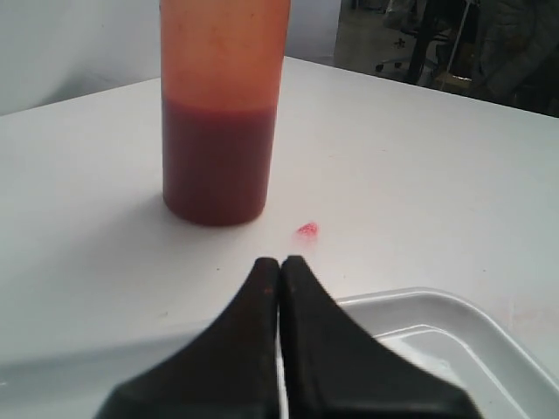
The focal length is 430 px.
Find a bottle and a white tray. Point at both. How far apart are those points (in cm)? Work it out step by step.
Bottle: pixel (223, 114), depth: about 22.8 cm
White tray: pixel (454, 335), depth: about 21.0 cm
Difference in the image plane: about 15.9 cm
Depth difference = 22.8 - 21.0 = 1.8 cm
Straight-line distance = sqrt(difference in the image plane^2 + depth difference^2) = sqrt(15.9^2 + 1.8^2) = 16.0 cm
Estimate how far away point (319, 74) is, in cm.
65.3
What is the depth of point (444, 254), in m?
0.27
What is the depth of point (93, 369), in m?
0.18
